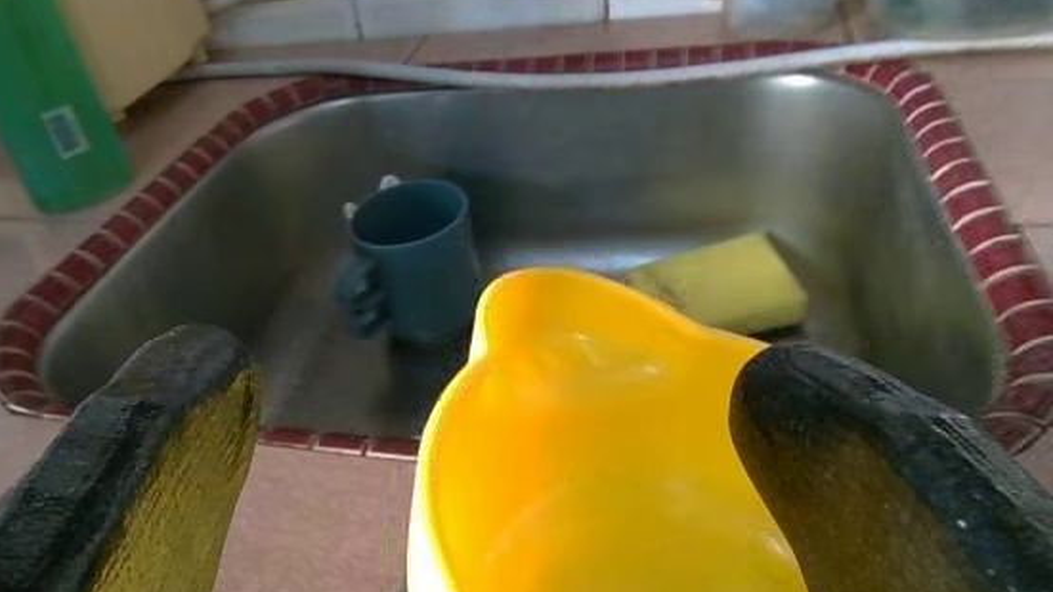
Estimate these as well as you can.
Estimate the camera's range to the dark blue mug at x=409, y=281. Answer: roughly 0.497 metres
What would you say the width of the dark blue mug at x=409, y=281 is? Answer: roughly 0.083 metres
